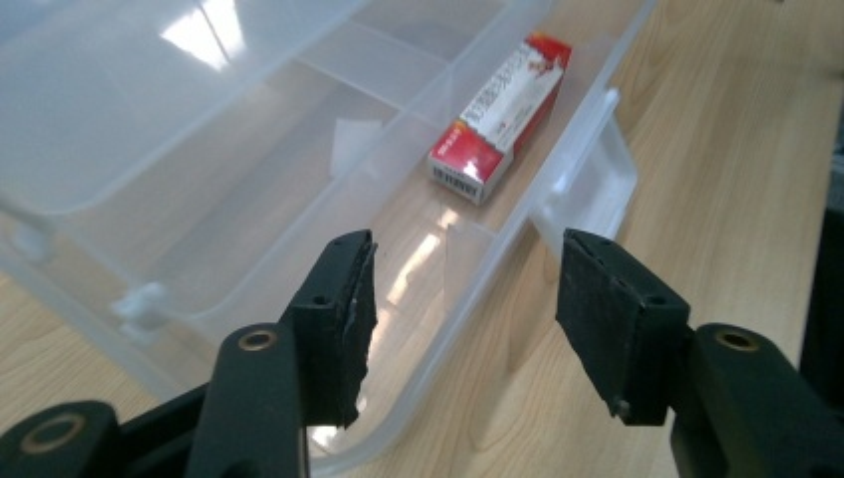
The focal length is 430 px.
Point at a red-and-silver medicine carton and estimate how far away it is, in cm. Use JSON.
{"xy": [472, 154], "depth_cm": 26.2}
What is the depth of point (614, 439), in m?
0.206
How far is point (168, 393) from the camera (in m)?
0.217
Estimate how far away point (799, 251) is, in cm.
25.5
